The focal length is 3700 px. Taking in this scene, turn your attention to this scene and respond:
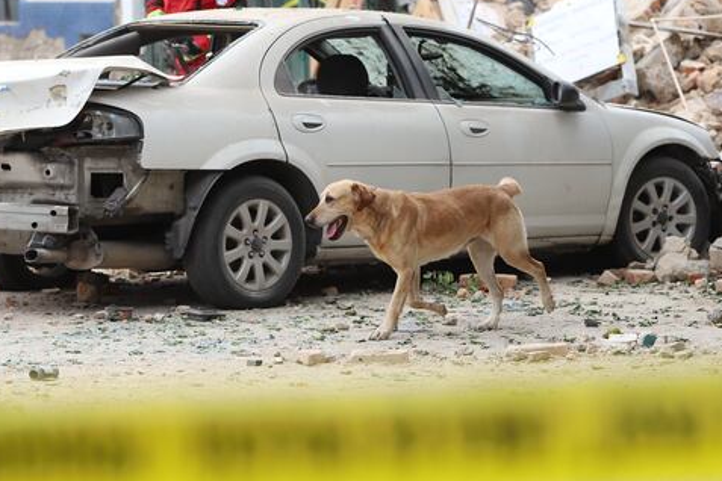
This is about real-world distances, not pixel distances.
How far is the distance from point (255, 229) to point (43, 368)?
3385 millimetres

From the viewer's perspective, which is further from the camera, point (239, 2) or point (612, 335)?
point (239, 2)

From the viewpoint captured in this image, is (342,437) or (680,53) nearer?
(342,437)

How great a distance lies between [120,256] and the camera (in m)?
19.0

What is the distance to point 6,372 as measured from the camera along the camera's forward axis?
16011 millimetres

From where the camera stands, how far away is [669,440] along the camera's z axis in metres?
7.18

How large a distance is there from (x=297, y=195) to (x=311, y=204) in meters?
0.12

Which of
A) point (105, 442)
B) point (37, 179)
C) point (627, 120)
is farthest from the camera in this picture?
point (627, 120)

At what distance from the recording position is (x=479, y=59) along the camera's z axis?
71.3 ft

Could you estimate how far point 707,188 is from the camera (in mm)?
23495

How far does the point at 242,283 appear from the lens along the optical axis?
63.6 feet

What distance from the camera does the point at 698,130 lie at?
77.0 ft

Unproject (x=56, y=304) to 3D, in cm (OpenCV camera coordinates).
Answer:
(-170, 36, 2071)

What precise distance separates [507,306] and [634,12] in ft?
48.5

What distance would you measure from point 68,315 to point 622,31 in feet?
44.7

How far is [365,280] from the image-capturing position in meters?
22.7

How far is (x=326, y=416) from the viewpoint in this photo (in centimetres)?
717

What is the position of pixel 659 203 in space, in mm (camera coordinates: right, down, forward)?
(1843, -229, 22874)

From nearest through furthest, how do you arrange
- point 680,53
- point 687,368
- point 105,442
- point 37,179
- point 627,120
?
point 105,442
point 687,368
point 37,179
point 627,120
point 680,53

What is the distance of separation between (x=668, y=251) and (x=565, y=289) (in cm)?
104

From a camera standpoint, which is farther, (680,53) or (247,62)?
(680,53)

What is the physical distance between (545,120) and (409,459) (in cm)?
1477

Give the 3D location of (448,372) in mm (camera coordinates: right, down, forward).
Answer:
(381, 575, 16080)
